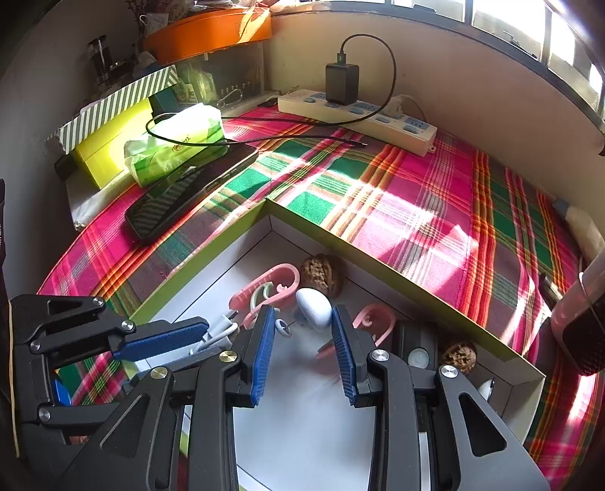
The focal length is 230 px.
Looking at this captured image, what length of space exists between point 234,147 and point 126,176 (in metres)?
0.190

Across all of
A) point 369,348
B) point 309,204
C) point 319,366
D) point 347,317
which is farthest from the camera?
point 309,204

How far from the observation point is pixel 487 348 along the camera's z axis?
0.102 metres

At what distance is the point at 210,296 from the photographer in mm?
155

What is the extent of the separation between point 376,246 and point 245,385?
142mm

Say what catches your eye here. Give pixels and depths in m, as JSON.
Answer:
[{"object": "pink clip", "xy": [270, 285], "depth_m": 0.144}]

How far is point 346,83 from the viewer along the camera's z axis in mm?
267

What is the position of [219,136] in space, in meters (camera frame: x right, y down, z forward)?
(-0.106, -0.152, 0.264)

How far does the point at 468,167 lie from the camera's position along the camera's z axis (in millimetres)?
251

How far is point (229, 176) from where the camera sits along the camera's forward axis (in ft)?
0.755

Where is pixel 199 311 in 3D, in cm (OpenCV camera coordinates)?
(-7.1, 4.0, 14.8)

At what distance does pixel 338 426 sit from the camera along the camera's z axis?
105 mm

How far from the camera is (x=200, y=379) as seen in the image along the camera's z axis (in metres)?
0.065

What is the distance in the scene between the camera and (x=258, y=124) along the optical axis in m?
0.321

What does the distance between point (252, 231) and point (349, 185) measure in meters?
0.110

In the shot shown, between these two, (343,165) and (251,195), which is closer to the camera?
(251,195)

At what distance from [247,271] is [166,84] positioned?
1.154 ft

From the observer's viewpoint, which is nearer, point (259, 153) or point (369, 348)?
point (369, 348)
